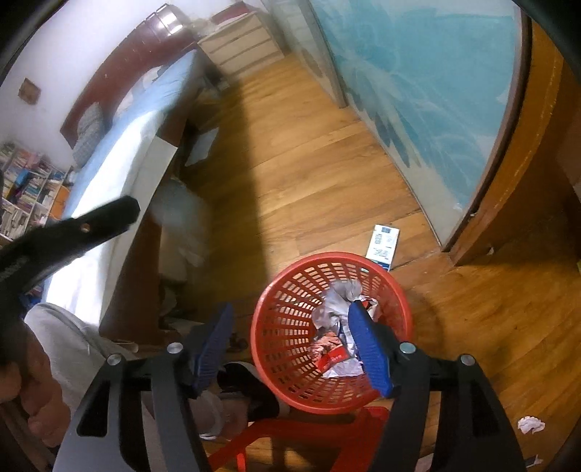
Prompt: Pick the farther one: point (355, 154) or point (247, 435).
Response: My answer is point (355, 154).

Prompt: Find the distance between point (141, 296) and the camera.
Response: Estimated at 0.419 meters.

Prompt: Tell me if point (456, 178) is nearer to the camera than 0.8 meters. Reply YES or NO.
Response: YES

Prompt: Depth to point (190, 371), please.
Response: It's roughly 0.066 meters from the lens.

Prompt: Who's closer to the camera, point (250, 137) or point (131, 150)?
Response: Point (131, 150) is nearer the lens.

Prompt: In three-dimensional space, how far apart are point (456, 178) and point (190, 371)?
Response: My estimate is 0.485 meters.

